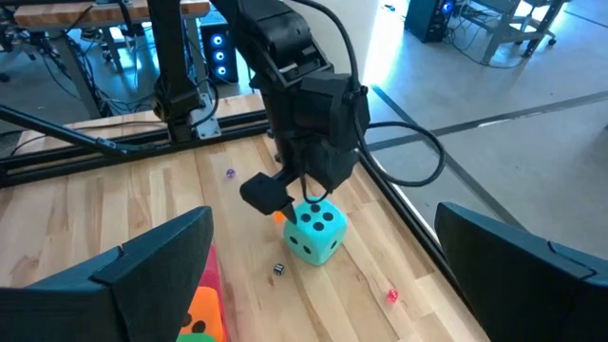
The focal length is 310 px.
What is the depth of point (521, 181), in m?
1.902
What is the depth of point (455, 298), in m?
0.495
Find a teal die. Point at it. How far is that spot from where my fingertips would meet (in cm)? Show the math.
Where the fingertips would meet: pixel (332, 222), depth ≈ 10.9 cm
Teal die: pixel (313, 237), depth ≈ 47.3 cm
Forward = object depth − fingertip depth = 47.3 − 10.9 = 36.4 cm
Right of the fingertips ≈ 0.8 cm
Down from the fingertips ≈ 8.4 cm
Total distance = √(forward² + right² + down²) = √(36.4² + 0.8² + 8.4²) = 37.4 cm
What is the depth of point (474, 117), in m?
2.386
